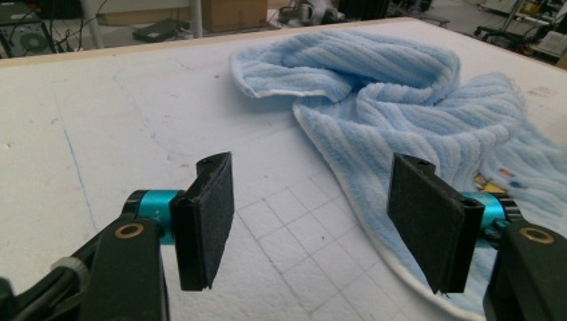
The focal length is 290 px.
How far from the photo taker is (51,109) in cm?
23.6

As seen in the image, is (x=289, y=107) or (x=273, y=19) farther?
(x=273, y=19)

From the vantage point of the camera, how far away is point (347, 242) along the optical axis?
0.557ft

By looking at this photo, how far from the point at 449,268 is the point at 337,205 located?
0.12m

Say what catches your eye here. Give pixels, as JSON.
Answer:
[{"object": "towel", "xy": [401, 86]}]

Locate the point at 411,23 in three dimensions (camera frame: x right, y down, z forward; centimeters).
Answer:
(26.4, -28.4, 59.7)

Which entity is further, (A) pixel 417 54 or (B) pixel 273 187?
(A) pixel 417 54

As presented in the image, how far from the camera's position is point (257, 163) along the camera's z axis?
213 millimetres

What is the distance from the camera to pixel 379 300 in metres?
0.15

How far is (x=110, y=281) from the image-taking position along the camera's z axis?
2.02 inches

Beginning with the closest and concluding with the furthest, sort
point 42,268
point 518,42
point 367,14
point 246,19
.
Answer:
point 42,268 → point 367,14 → point 246,19 → point 518,42

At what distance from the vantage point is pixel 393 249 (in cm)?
16.9

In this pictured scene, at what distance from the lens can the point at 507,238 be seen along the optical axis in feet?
0.20

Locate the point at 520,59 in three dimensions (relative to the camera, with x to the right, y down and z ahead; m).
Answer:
(0.408, -0.174, 0.496)

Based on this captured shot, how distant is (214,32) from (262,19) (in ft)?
1.45

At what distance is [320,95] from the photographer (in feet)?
0.88

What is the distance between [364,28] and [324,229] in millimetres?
468

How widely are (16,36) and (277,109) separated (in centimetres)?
152.5
